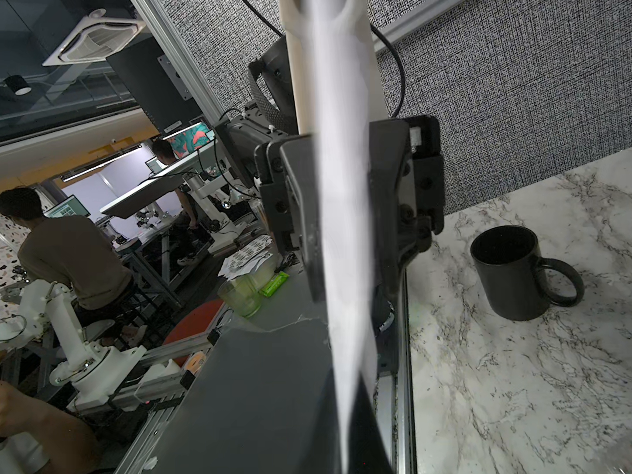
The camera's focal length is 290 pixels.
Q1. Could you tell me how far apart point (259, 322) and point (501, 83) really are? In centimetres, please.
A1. roughly 78.7 centimetres

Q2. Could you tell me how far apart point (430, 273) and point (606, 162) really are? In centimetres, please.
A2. roughly 42.4 centimetres

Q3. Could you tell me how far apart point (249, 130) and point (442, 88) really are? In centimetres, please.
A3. roughly 46.1 centimetres

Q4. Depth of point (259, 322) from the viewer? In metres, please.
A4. roughly 0.798 metres

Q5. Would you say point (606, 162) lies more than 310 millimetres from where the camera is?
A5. yes

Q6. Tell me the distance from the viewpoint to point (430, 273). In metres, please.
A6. roughly 0.578 metres

